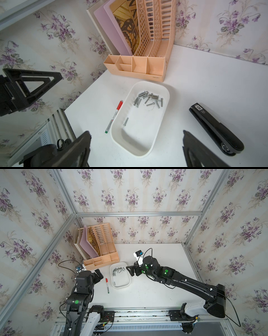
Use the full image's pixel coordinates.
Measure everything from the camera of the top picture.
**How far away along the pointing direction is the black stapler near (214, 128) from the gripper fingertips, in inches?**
4.9 inches ahead.

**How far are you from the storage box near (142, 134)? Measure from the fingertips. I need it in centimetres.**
29.4 centimetres, roughly.

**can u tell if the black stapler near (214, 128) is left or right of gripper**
The black stapler near (214, 128)? right.

